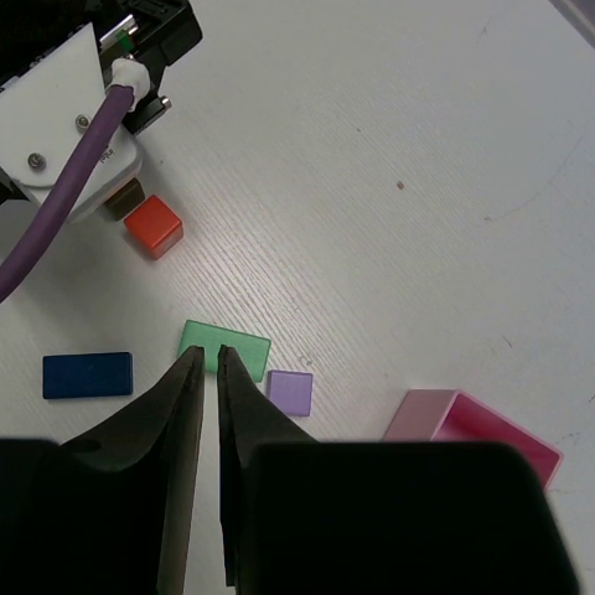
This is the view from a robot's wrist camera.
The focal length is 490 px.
If you covered the half of the photo that doesn't show the blue brick at pixel 89,374, which half would stay visible, right or left?
[1] left
[2] right
Answer: 1
Suppose something hits the green brick at pixel 252,347 on the side opposite the red block at pixel 153,223. Does the green brick at pixel 252,347 move right or left in the image?
[1] left
[2] right
Answer: 1
If every pixel's y is replaced by the image height minus y, which side of the purple cube at pixel 288,387 does the red block at pixel 153,223 land on, right or left?
[1] left
[2] right
Answer: 1
Which is nearer to bumping into the bottom border of the picture: the green brick at pixel 252,347 or the red block at pixel 153,223?
[1] the red block
[2] the green brick
Answer: 2
To crop this photo so the purple cube at pixel 288,387 stays in but the blue brick at pixel 89,374 is cut off, which side should I trim from, left or right?
[1] right
[2] left
Answer: 2
Which side of centre would the pink tray at pixel 428,414 appear on in a copy of this photo wrongly mirrored left-to-right once, left or right?
[1] left
[2] right
Answer: 1
